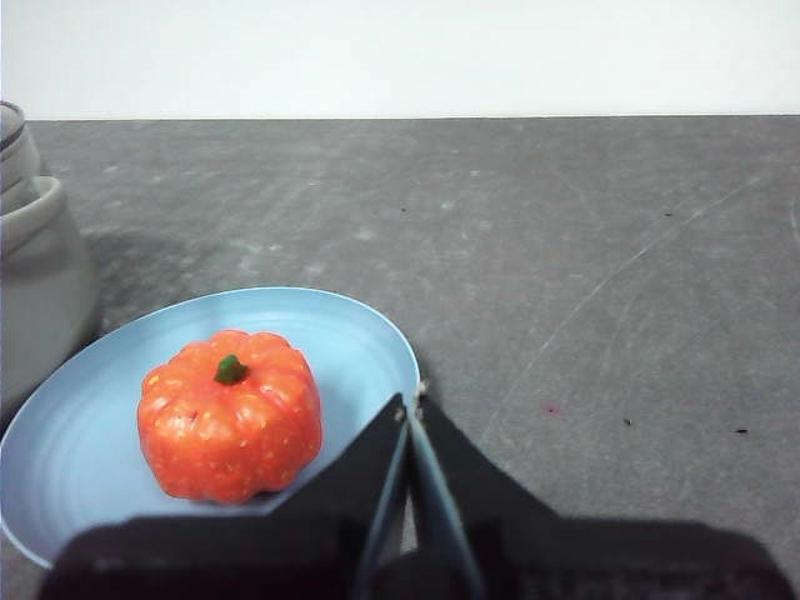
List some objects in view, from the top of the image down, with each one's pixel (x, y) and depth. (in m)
- gray pot: [50, 308]; 0.291 m
- orange pumpkin: [234, 415]; 0.230 m
- light blue plate: [71, 463]; 0.278 m

